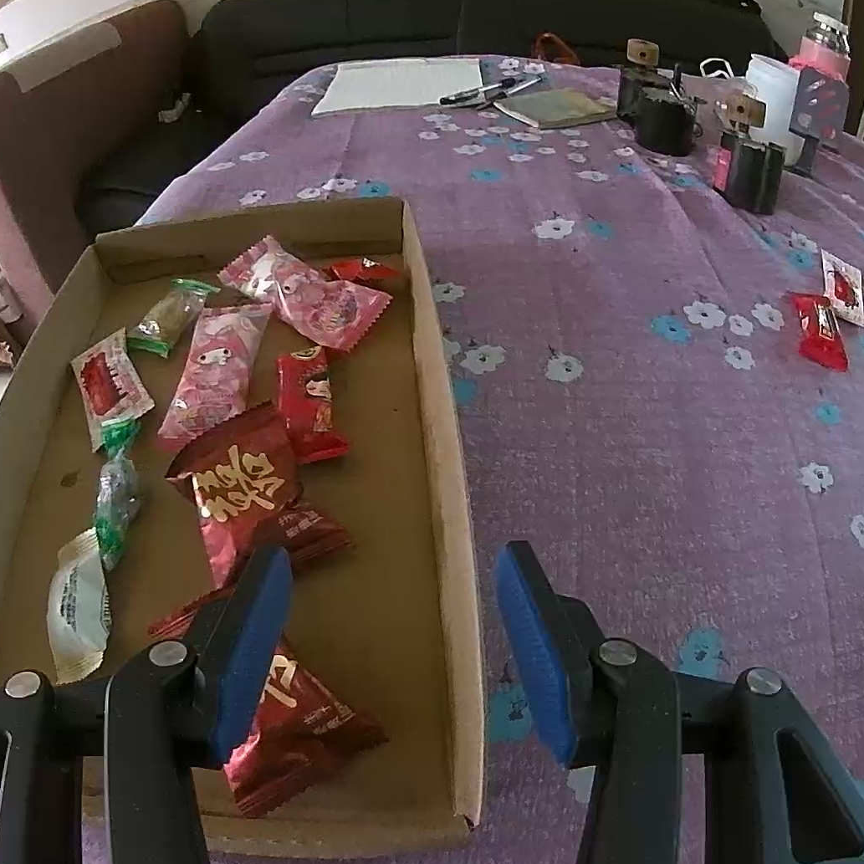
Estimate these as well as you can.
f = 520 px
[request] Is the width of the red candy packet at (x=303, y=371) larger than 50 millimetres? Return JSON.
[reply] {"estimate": false}
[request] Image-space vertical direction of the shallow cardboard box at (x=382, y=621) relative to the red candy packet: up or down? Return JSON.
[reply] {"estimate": "down"}
